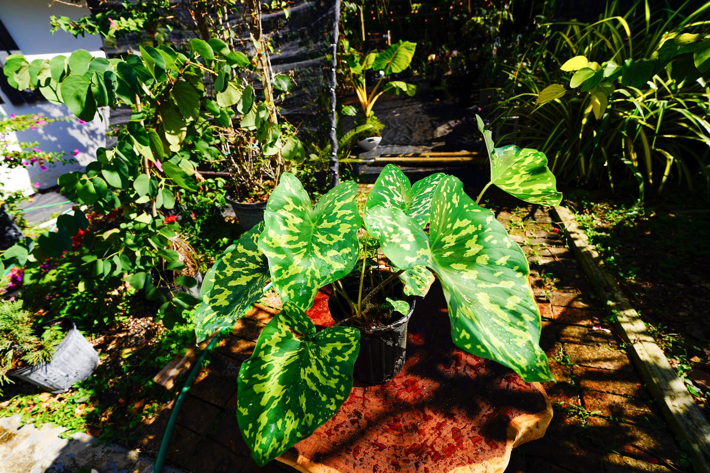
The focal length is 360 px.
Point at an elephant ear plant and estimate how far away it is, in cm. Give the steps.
Location: (340, 249)
Edge pixels: (198, 340), (558, 201)
Size in pixels = sqrt((558 - 198)^2 + (340 - 201)^2) = 386 px
True size ≈ 60.9 cm
Distance = focal length * true size / size in pixels = 360 * 60.9 / 386 = 56.8 cm
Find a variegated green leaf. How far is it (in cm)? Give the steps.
Location: (474, 278)
Edge pixels: (397, 208), (547, 379)
Size in pixels = sqrt((547 - 397)^2 + (379 - 208)^2) = 227 px
True size ≈ 32.5 cm
Distance = focal length * true size / size in pixels = 360 * 32.5 / 227 = 51.5 cm
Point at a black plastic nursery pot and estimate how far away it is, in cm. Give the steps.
Location: (378, 347)
Edge pixels: (331, 297), (394, 376)
Size in pixels = sqrt((394 - 331)^2 + (376 - 297)^2) = 101 px
True size ≈ 20.6 cm
Distance = focal length * true size / size in pixels = 360 * 20.6 / 101 = 73.4 cm
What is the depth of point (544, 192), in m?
0.622
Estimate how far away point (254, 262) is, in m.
0.700
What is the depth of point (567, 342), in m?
1.059
